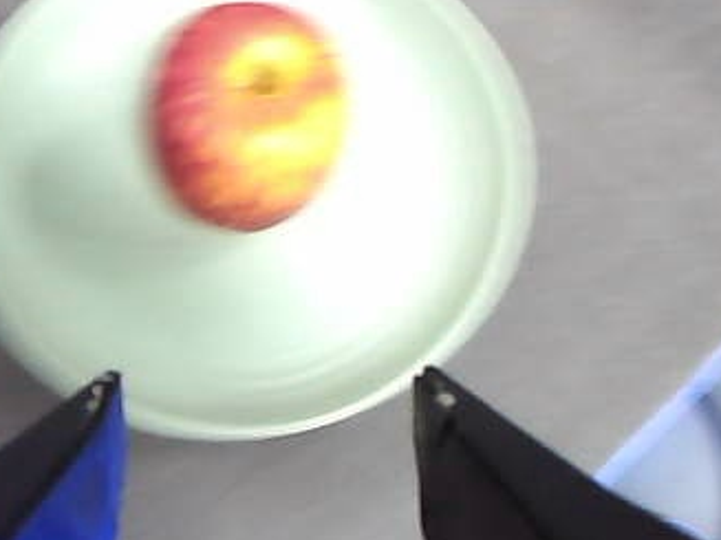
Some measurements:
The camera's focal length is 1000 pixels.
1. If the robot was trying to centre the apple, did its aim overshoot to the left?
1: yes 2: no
2: no
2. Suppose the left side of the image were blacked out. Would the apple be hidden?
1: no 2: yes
2: yes
